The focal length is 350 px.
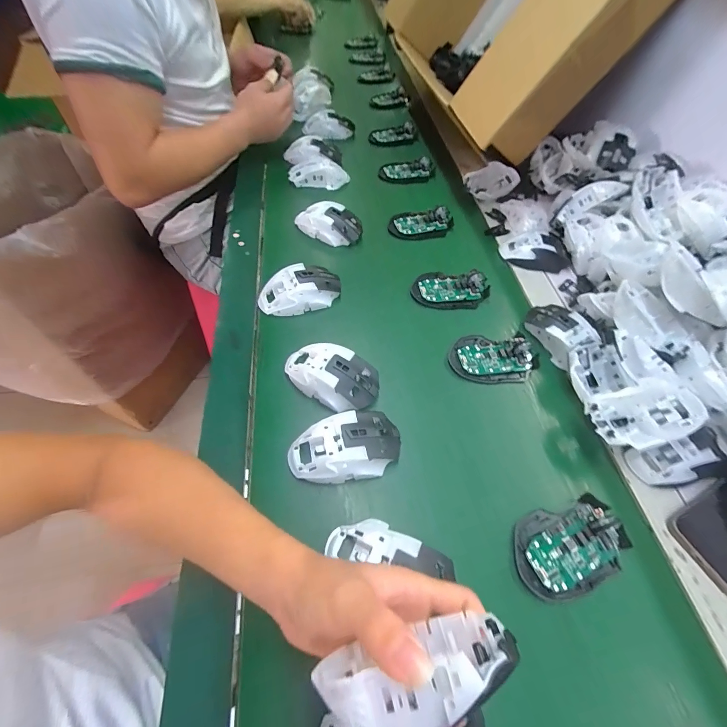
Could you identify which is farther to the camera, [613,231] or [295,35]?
[295,35]

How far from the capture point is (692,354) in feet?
1.32

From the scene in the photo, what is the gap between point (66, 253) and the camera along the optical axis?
0.66 m

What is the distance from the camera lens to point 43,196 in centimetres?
90.0

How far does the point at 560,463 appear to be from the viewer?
1.396 ft

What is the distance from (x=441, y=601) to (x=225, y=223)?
0.76 metres

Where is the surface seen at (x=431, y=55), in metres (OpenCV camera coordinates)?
(0.176, -0.801, 0.914)

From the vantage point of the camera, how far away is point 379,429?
37.1 centimetres

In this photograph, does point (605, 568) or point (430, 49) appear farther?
point (430, 49)

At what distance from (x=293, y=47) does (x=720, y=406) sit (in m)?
1.62

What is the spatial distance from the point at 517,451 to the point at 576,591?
144 millimetres

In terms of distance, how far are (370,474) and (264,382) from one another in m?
0.17

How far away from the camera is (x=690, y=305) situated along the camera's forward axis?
40.5 centimetres

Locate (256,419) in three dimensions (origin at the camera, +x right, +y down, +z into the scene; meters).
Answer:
(-0.124, 0.065, 0.409)

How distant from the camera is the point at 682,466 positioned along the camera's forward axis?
36.8 centimetres

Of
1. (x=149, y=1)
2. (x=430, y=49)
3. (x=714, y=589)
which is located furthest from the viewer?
(x=430, y=49)

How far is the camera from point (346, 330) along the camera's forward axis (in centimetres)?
49.8

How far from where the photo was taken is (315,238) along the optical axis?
591 millimetres

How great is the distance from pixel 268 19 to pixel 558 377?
1.46 metres

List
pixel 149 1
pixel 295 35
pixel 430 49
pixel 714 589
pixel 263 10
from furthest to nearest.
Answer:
pixel 295 35 → pixel 263 10 → pixel 430 49 → pixel 149 1 → pixel 714 589

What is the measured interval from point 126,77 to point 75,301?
1.493ft

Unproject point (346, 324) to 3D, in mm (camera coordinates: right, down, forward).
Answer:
(-24, -56, 503)
